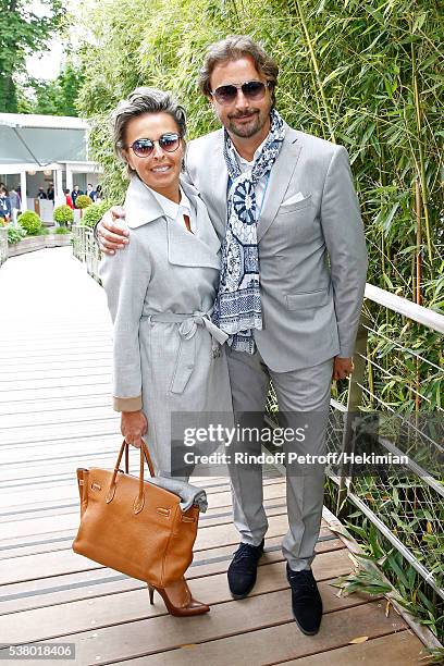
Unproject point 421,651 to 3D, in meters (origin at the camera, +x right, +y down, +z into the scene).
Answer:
(0.53, 0.84, 1.88)

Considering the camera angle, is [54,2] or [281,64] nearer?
[281,64]

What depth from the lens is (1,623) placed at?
6.54 feet

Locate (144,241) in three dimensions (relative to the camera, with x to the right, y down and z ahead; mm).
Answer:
(-191, -226, 1741)

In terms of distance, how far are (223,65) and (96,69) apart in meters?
6.81

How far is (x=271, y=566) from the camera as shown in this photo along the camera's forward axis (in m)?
2.24

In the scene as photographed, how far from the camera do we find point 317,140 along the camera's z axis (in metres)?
1.84

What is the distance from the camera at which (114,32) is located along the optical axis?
645 cm

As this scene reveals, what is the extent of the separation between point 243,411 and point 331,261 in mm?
531

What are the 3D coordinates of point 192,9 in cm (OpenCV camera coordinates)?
(-13, -140, 307)

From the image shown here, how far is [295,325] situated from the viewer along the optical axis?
1908mm

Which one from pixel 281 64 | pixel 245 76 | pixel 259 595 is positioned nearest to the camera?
pixel 245 76

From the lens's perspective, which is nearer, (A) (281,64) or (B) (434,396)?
(B) (434,396)

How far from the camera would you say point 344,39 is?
2.27 m

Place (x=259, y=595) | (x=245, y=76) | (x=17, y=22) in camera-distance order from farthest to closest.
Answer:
(x=17, y=22), (x=259, y=595), (x=245, y=76)

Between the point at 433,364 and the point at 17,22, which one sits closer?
the point at 433,364

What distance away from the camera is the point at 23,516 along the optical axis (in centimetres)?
266

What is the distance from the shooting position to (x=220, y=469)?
9.59ft

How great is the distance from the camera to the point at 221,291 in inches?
74.4

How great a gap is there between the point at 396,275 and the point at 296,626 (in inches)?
44.5

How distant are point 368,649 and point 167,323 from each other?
1014 mm

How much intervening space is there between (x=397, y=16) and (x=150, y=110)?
75 cm

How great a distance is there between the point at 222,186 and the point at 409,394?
0.86 m
